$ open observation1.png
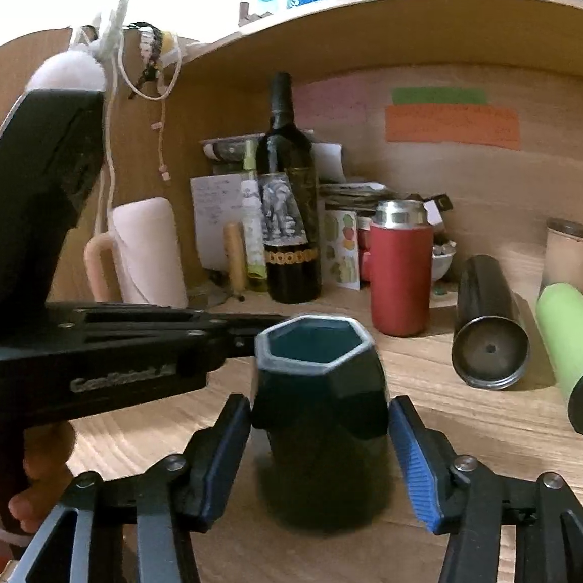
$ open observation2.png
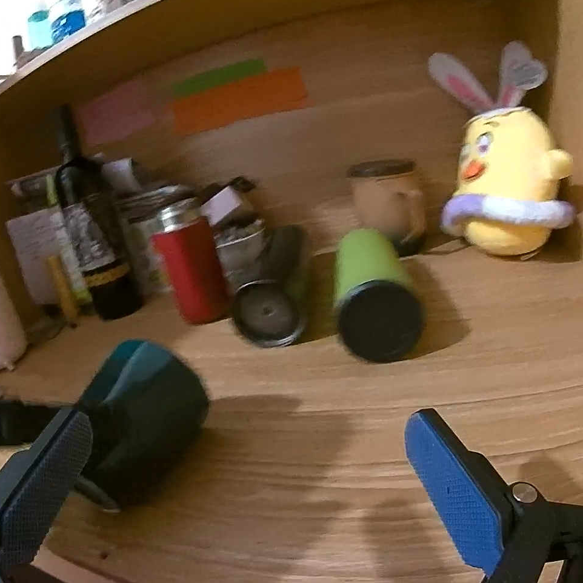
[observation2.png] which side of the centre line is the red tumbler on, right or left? Left.
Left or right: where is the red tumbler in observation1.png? Right.
